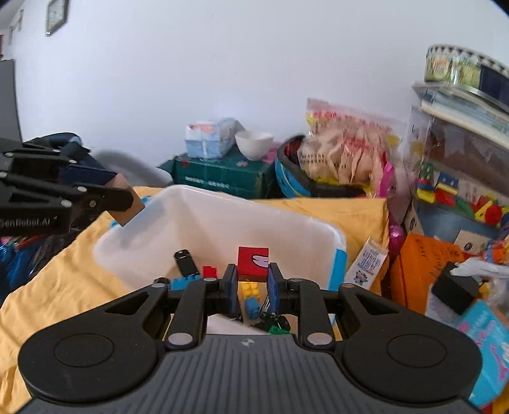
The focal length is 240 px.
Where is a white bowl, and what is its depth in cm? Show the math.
Pixel: (254, 143)
Endpoints: (236, 143), (271, 148)
Apparent size = sqrt((271 - 236)^2 + (148 - 143)^2) = 35 px
Real size ≈ 8.9 cm
Distance from the camera = focal length * real size / apparent size = 240 * 8.9 / 35 = 61.0 cm
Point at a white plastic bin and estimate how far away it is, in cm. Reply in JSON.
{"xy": [286, 223], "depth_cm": 31.0}
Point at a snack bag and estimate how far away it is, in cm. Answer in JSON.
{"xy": [346, 149], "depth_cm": 46.2}
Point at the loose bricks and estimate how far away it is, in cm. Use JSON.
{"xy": [250, 294], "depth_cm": 33.6}
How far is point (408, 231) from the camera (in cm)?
51.6
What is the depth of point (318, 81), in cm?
54.6
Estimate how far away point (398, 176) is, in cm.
48.9
